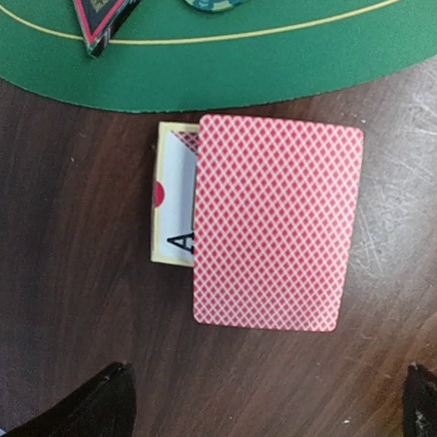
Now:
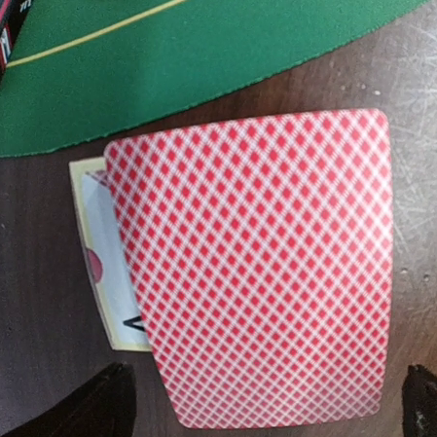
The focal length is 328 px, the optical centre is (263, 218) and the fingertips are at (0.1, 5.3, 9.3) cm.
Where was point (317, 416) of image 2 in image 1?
[292, 323]
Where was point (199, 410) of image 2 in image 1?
[212, 307]
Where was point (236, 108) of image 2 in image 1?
[273, 113]
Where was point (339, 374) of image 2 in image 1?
[310, 300]
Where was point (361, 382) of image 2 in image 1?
[323, 310]
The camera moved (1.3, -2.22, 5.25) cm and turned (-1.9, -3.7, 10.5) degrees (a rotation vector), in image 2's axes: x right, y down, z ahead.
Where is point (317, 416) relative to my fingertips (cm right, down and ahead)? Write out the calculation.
Same point in image 1: (292, 323)
Lens distortion: too large to triangulate
Depth by eye: about 8.5 cm
Right of the camera: about 1.6 cm
Down from the camera: about 6.0 cm
Offset = (right, down, depth) - fingertips = (1.6, 6.0, 8.5) - (0.1, 5.3, 9.3) = (1.5, 0.7, -0.8) cm
Between the fingers? yes
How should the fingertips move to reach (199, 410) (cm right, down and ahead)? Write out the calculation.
Same point in image 1: (212, 307)
Lens distortion: too large to triangulate
Depth by eye: about 8.6 cm
Right of the camera: about -1.9 cm
Down from the camera: about 5.8 cm
Offset = (right, down, depth) - fingertips = (-1.9, 5.8, 8.6) - (0.1, 5.3, 9.3) = (-2.0, 0.5, -0.7) cm
Between the fingers? maybe
